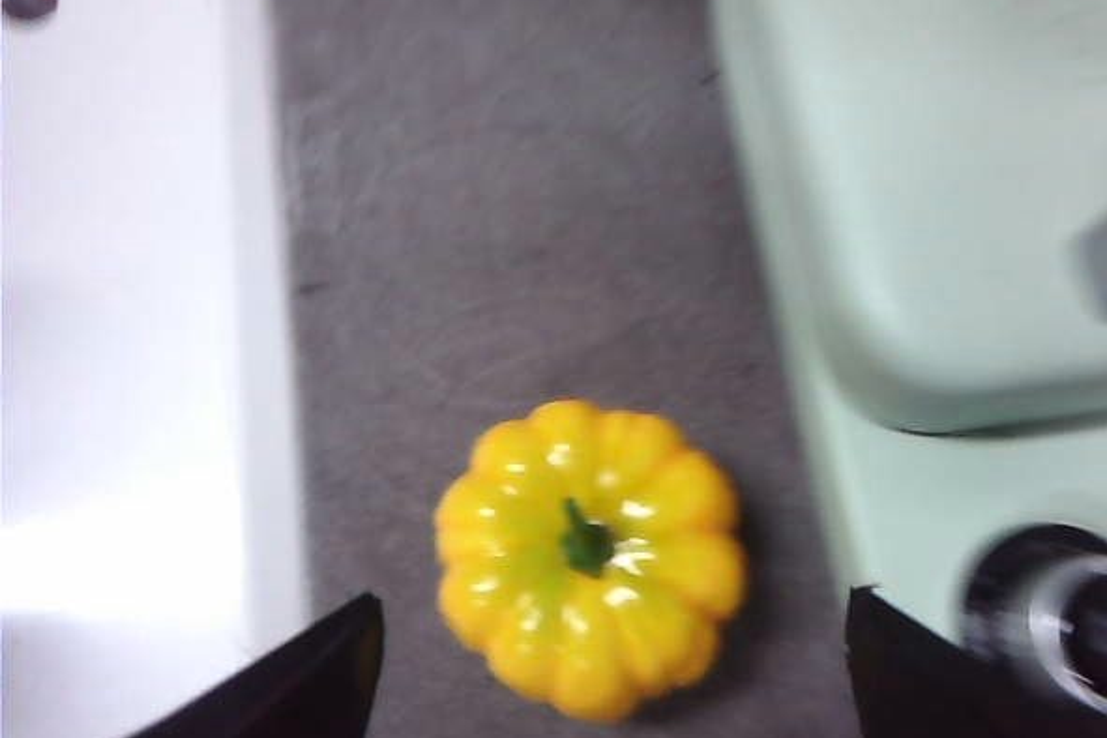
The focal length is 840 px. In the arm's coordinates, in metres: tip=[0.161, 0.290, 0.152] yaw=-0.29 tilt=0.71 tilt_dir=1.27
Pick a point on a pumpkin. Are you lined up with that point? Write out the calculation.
Pumpkin: pixel (590, 557)
Going straight down, the gripper lands at: (612, 655)
Error right in the image ≈ -0.006 m
Error up in the image ≈ 0.022 m
Image right, in the arm's axes = (cos(yaw), sin(yaw)) = (cos(-0.29), sin(-0.29)) = (0.958, -0.286)
Image up, in the arm's axes = (-sin(yaw), cos(yaw)) = (0.286, 0.958)
Move = error right × image right + error up × image up = -0.006 × (0.958, -0.286) + 0.022 × (0.286, 0.958) = (0.001, 0.023) m
Target = tip + move = (0.161, 0.290) + (0.001, 0.023) = (0.162, 0.313) m
Length of the move = √(0.001² + 0.023²) = 0.023 m
Lined up (within 0.02 m)? 0.023 ≥ 0.02, so no
